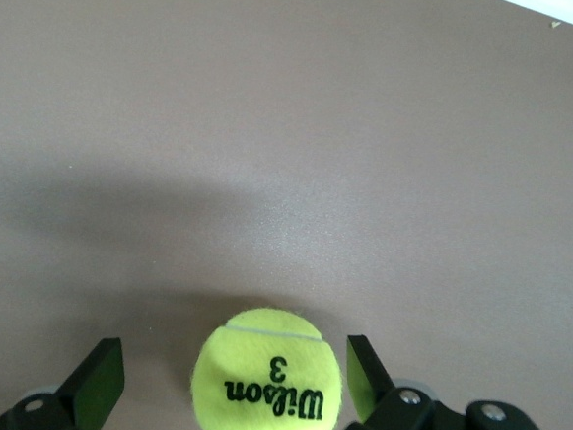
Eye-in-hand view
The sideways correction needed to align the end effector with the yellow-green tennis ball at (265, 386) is 1.3 cm right.
